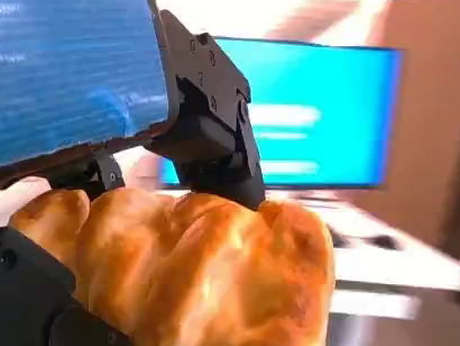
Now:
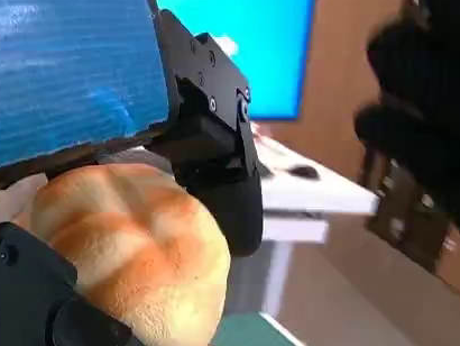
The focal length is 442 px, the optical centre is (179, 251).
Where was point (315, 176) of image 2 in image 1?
[398, 246]
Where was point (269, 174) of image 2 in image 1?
[346, 243]
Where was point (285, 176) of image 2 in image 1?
[364, 246]
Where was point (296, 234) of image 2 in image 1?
[377, 308]
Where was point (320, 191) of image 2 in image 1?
[407, 265]
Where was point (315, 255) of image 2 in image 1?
[399, 333]
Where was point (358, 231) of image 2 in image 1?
[446, 306]
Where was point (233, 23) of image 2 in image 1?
[315, 92]
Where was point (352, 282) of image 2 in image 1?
out of view
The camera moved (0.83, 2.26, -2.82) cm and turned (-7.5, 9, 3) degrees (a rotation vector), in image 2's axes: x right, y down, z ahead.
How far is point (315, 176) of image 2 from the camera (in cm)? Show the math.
Same point in image 1: (398, 246)
Lens distortion: small
Corrected for the turn = (398, 246) rotated by (7.5, -9, -3) degrees = (317, 181)
Parallax in y = 181 - 176 = 5 px, too small to triangulate
Depth by eye: about 124.0 cm
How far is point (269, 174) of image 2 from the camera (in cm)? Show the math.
Same point in image 1: (346, 243)
Lens distortion: small
Corrected for the turn = (346, 243) rotated by (7.5, -9, -3) degrees = (270, 180)
Parallax in y = 180 - 174 = 6 px, too small to triangulate
Depth by eye: about 118.3 cm
